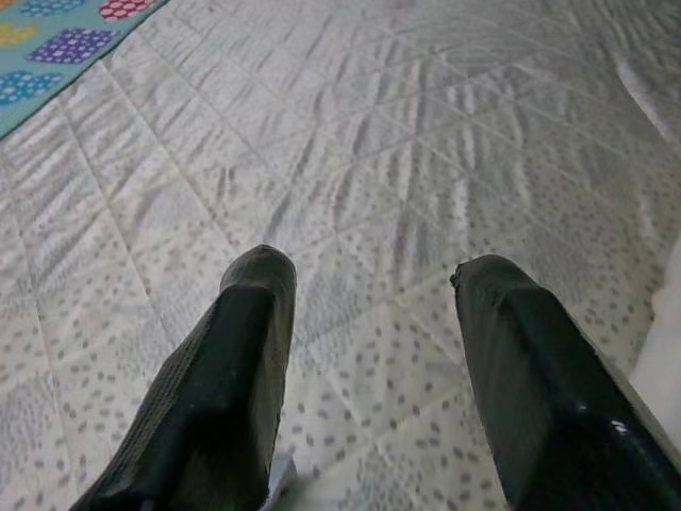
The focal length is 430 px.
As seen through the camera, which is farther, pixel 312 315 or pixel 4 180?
pixel 4 180

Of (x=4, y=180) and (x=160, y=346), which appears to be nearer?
(x=160, y=346)

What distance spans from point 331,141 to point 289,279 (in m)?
0.52

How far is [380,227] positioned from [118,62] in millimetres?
626

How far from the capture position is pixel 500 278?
0.279 ft

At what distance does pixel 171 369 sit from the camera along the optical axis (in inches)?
2.47

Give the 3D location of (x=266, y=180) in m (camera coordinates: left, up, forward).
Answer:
(0.094, 0.091, 0.543)

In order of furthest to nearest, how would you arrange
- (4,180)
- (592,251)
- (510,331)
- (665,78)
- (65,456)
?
1. (665,78)
2. (4,180)
3. (592,251)
4. (65,456)
5. (510,331)

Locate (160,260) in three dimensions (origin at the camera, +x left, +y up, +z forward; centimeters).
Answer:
(19.5, -0.8, 46.4)

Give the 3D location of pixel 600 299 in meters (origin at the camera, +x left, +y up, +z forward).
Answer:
(-0.249, -0.045, 0.413)

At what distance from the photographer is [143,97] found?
69.3 cm

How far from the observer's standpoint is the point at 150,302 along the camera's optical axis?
42.7cm

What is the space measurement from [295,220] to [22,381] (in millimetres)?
296

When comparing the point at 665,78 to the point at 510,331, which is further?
the point at 665,78

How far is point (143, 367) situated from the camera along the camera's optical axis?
38.1 cm

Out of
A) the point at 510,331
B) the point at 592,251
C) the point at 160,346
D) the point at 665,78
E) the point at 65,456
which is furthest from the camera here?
the point at 665,78

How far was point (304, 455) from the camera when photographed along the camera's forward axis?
328mm

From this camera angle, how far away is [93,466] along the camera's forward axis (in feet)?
1.08

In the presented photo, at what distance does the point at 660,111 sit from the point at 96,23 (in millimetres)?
1049

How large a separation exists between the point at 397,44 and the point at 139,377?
0.69m

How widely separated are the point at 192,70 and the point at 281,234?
0.44m

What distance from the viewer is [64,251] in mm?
479

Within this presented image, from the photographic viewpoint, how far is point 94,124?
648 mm
